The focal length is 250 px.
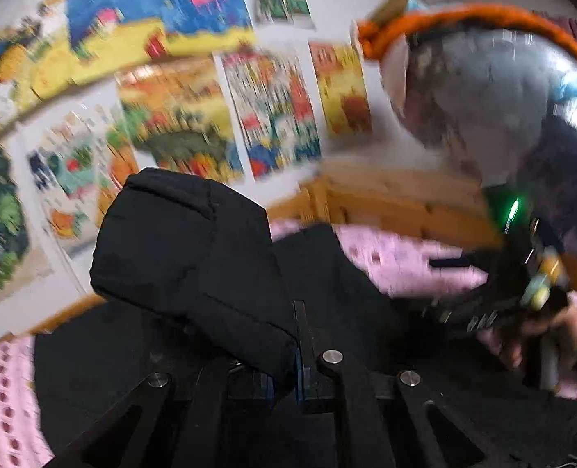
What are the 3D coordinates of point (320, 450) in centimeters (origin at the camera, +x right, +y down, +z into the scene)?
(3.0, 18.5, 15.7)

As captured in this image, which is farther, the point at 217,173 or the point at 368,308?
the point at 217,173

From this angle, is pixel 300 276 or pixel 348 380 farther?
pixel 300 276

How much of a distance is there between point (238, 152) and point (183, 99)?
21.3 centimetres

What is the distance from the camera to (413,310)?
0.879 ft

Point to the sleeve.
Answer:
[187,254]

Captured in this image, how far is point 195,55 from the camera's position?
506 millimetres

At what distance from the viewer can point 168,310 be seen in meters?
0.074

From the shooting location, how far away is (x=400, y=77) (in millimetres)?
377

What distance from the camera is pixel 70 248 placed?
0.450 meters

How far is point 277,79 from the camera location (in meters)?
0.661

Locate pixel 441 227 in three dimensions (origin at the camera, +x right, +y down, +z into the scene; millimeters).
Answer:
(330, -17, 479)

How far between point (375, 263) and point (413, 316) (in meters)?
0.124

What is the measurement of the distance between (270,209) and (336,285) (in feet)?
1.273

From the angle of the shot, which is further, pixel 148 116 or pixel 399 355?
pixel 148 116

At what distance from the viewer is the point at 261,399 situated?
0.211 ft

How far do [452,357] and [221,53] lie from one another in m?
0.787

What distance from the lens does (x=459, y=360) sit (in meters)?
0.188
